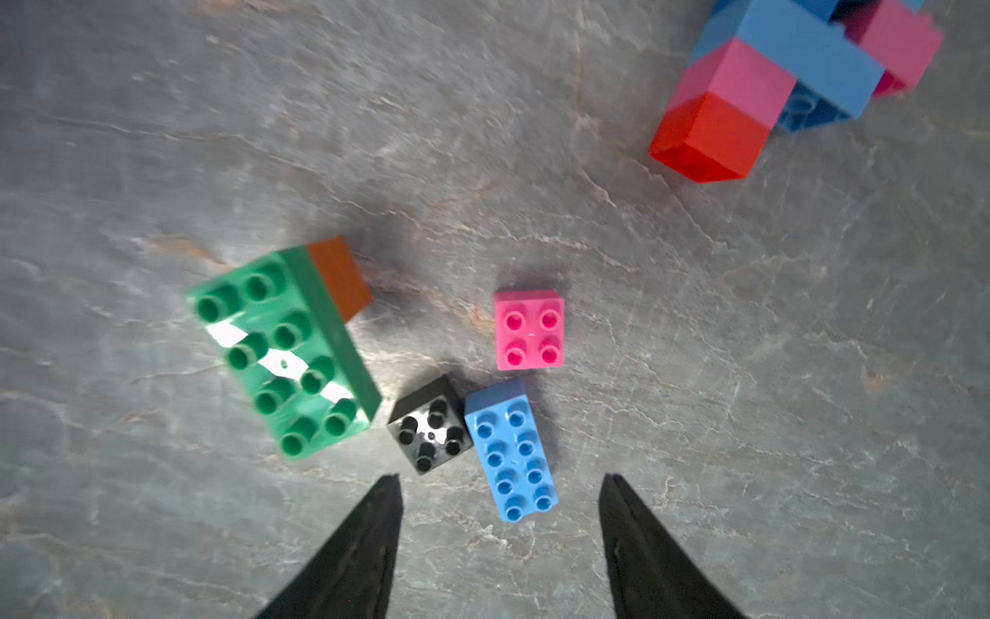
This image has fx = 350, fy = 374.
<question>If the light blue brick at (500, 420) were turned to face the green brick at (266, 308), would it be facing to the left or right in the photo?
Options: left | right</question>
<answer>left</answer>
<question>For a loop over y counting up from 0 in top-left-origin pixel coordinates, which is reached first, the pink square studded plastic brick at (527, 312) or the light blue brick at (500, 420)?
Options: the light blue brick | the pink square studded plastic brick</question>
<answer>the pink square studded plastic brick</answer>
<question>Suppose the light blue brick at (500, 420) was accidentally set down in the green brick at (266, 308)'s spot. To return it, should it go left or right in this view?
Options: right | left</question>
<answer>right</answer>
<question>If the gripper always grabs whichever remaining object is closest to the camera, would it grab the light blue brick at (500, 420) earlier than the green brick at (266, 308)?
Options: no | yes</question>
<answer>no</answer>
